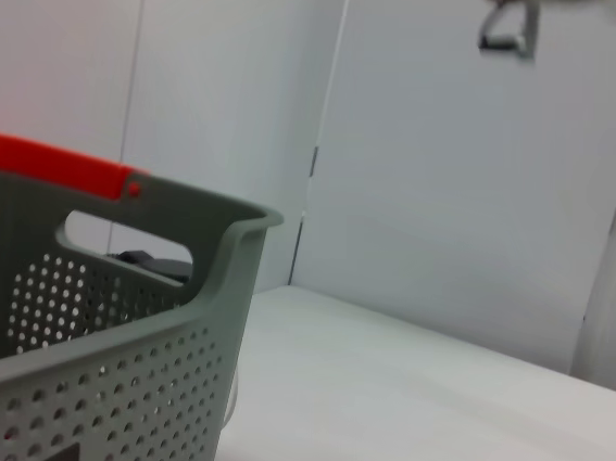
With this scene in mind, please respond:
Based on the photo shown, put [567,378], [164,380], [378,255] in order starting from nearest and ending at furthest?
[164,380] → [567,378] → [378,255]

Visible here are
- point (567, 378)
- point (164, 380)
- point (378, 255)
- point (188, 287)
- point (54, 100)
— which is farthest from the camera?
point (378, 255)

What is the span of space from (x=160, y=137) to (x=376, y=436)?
34.0cm

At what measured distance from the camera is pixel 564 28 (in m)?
0.815

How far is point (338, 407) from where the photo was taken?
579mm

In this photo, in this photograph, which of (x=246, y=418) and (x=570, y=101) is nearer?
(x=246, y=418)

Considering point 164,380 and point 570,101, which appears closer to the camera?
point 164,380

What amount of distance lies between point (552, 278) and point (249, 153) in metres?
0.406

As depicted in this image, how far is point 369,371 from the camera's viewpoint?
0.676 m

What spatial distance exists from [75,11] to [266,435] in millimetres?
359

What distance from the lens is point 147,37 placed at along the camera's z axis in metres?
0.591

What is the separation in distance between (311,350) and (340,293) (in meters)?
0.244

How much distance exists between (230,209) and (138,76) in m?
0.262

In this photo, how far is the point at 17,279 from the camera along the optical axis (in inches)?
18.02

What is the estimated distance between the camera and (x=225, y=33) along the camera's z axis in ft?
2.277

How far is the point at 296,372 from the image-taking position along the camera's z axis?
0.638m

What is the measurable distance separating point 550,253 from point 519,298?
0.225 feet

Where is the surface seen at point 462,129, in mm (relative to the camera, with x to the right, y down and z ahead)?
(198, -130, 865)

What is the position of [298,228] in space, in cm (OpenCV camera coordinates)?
(-1.4, -0.3, 95.2)

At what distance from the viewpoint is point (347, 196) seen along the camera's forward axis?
92.9cm

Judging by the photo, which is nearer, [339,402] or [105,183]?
[105,183]

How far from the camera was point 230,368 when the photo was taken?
1.159 ft

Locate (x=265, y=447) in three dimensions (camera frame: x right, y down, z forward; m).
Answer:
(-0.031, 0.161, 0.487)
